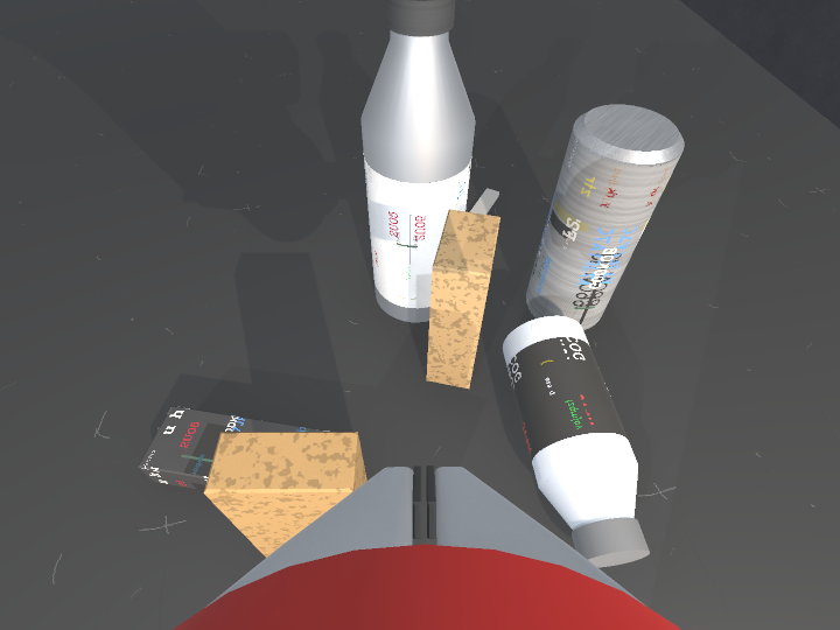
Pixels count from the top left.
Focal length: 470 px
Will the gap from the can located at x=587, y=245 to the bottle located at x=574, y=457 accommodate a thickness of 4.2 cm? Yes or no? No.
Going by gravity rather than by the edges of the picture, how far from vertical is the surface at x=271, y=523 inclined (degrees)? 0
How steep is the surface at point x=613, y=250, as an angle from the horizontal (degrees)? 90
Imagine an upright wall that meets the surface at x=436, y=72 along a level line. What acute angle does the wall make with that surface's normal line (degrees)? 66
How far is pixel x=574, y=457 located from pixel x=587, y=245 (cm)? 11.4
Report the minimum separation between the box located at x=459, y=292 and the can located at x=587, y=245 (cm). 4.0
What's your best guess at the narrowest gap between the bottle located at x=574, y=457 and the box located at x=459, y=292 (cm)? 1.5
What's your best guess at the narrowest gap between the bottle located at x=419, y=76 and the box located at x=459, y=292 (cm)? 0.8
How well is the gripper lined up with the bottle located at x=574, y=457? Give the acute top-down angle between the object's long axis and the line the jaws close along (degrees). 84
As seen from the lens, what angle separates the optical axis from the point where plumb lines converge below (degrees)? 40
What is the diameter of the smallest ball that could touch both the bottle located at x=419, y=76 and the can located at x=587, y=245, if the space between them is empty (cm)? 4.9
